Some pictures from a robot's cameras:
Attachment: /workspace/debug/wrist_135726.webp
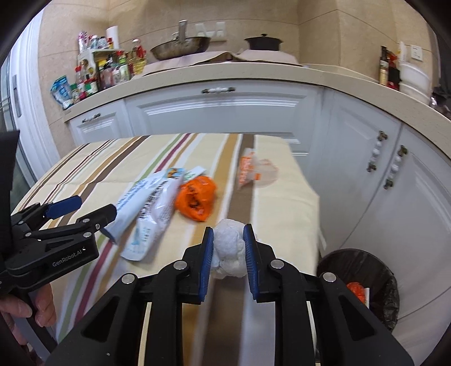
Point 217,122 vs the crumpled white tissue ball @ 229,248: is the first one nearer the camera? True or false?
False
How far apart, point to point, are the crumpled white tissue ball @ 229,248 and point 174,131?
About 645 mm
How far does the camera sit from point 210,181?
About 203 mm
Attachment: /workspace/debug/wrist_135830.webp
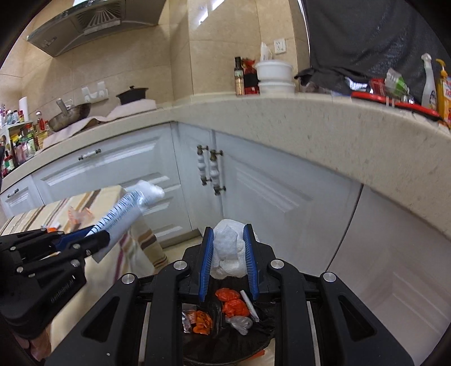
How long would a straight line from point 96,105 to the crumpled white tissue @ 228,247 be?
About 1349 mm
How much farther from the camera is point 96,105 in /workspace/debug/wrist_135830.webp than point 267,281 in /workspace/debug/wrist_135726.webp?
780 mm
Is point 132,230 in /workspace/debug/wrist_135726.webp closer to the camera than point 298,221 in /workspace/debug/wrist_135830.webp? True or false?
True
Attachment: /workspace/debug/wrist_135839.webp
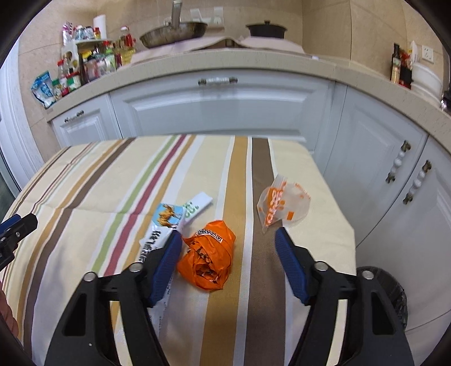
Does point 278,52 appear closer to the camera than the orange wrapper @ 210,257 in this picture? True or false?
False
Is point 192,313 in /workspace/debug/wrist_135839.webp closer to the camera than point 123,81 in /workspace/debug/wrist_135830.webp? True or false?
True
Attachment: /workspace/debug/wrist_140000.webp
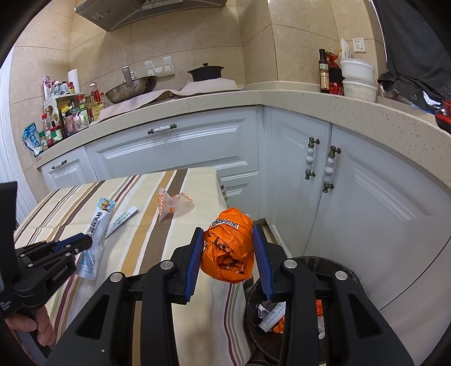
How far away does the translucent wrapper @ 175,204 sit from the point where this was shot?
About 270 mm
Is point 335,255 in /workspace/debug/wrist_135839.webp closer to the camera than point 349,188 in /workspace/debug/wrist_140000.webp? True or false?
True
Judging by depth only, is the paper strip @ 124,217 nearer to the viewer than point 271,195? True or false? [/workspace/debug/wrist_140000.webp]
True
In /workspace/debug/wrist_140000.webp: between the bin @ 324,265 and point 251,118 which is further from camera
Point 251,118
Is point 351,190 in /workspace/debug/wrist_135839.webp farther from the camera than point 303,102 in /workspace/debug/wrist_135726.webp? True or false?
False
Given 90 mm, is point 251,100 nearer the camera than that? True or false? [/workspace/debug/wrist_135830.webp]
False
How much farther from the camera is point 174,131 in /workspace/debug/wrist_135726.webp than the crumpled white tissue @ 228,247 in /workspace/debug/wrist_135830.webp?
540 mm
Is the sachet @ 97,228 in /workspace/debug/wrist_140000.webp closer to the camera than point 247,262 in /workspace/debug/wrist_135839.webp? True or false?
False
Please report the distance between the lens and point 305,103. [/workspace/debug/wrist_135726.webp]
About 574 mm
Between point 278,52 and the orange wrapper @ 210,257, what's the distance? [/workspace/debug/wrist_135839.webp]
About 568 mm
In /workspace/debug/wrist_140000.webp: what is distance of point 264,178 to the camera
About 831 mm
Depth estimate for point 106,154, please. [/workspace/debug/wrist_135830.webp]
About 606 mm
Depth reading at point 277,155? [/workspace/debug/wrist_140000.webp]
About 650 mm
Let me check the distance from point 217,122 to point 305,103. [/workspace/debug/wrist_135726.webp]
About 360 mm
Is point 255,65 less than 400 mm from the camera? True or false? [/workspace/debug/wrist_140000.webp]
False
